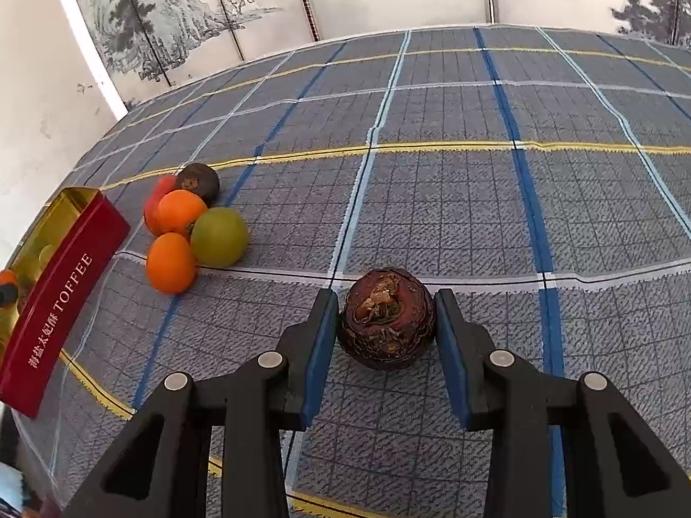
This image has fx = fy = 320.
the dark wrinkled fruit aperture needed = 35 mm.
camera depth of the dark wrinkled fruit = 104 mm.
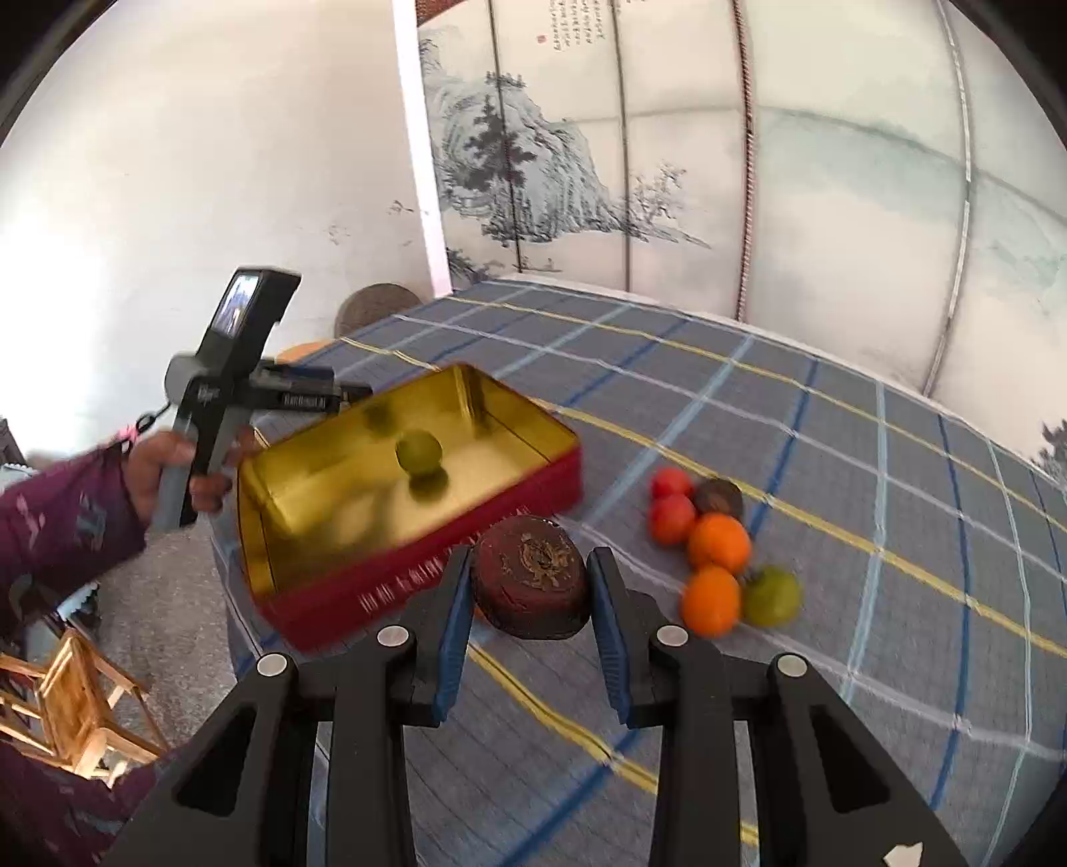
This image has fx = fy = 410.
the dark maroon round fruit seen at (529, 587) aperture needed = 31 mm.
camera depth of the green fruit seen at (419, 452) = 310 mm.
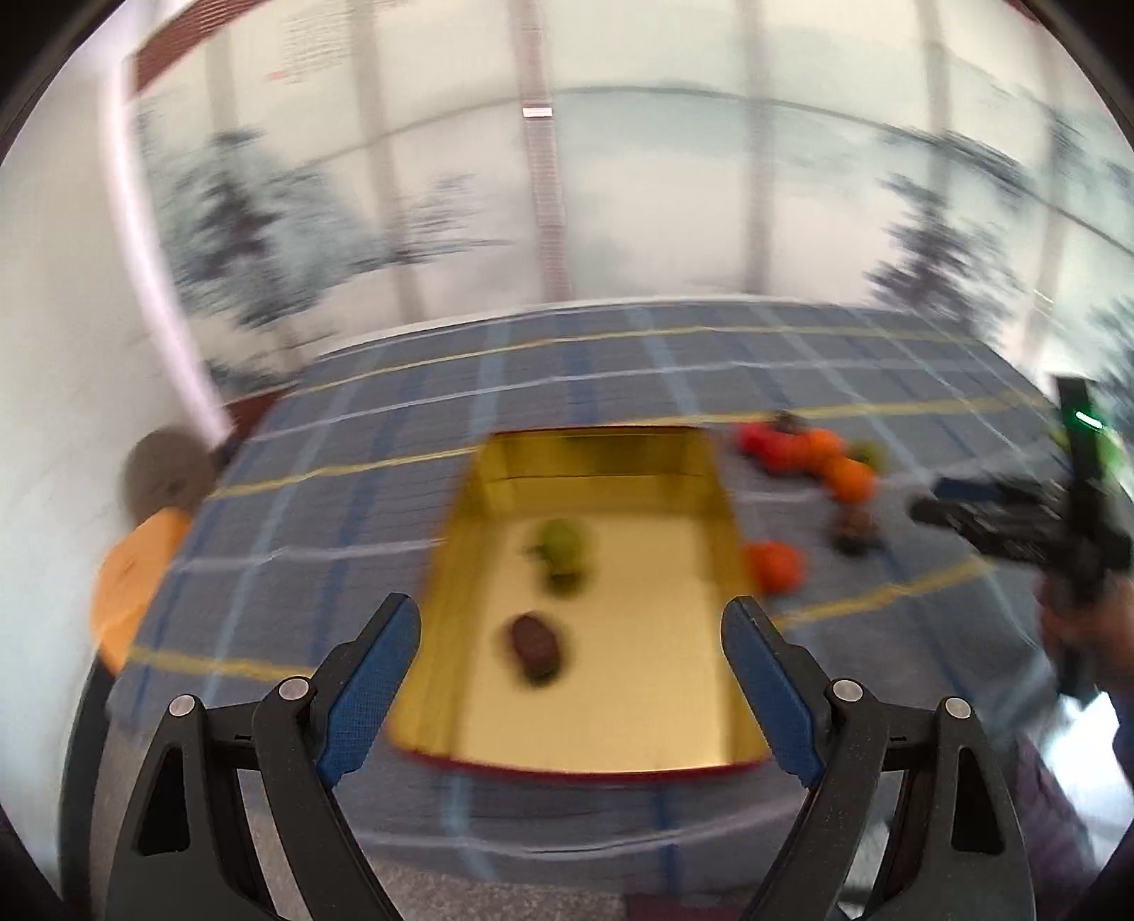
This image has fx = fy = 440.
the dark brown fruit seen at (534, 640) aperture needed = 28 mm.
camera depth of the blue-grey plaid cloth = 399 mm.
